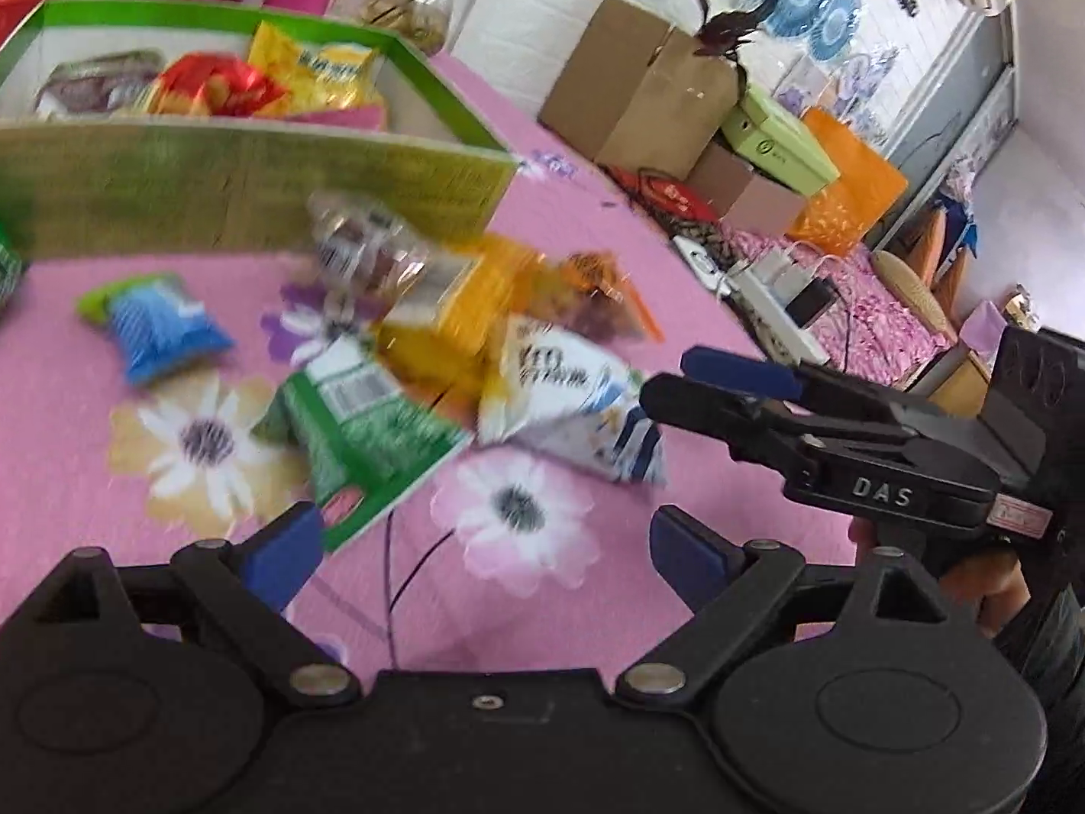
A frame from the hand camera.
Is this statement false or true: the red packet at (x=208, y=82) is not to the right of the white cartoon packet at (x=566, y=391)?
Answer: true
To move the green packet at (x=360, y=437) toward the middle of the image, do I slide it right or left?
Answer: right
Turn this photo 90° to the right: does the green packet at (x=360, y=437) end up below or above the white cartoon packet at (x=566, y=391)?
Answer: above
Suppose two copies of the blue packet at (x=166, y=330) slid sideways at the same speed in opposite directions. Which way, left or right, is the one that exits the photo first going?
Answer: left
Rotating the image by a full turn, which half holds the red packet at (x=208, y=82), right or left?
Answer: left
